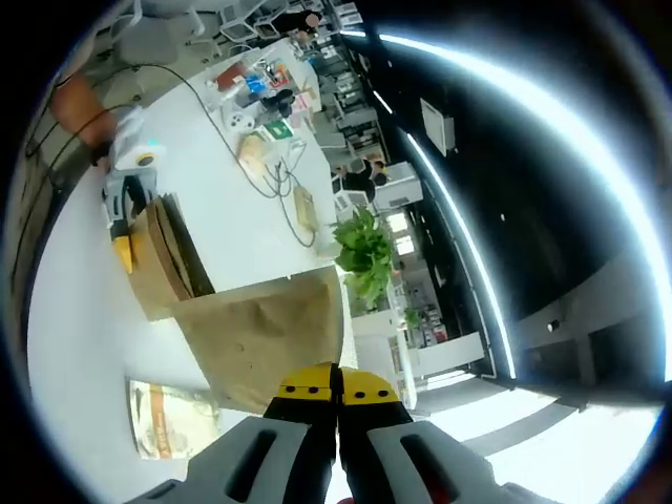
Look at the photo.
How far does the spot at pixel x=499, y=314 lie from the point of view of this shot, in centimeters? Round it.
329 cm.

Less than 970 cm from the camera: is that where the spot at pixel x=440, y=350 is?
Yes.

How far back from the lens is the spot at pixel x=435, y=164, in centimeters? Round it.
429 cm from the camera.

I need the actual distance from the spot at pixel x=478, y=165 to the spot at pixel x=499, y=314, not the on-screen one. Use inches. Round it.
About 103 in, straight-line.

